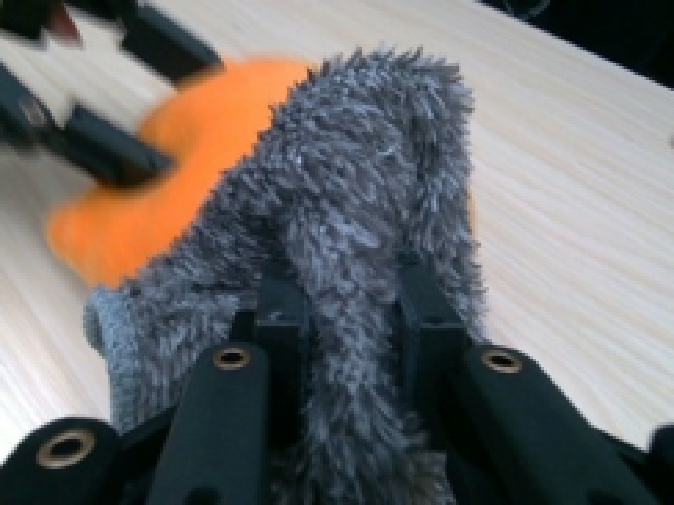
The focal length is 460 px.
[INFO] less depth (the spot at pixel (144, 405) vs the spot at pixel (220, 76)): the spot at pixel (144, 405)
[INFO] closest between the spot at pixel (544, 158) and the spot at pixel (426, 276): the spot at pixel (426, 276)
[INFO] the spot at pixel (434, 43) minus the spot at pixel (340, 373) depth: 326 millimeters
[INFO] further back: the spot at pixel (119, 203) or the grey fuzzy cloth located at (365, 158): the spot at pixel (119, 203)
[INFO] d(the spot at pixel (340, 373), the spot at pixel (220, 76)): 135 millimeters
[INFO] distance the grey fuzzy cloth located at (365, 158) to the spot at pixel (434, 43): 363 millimeters
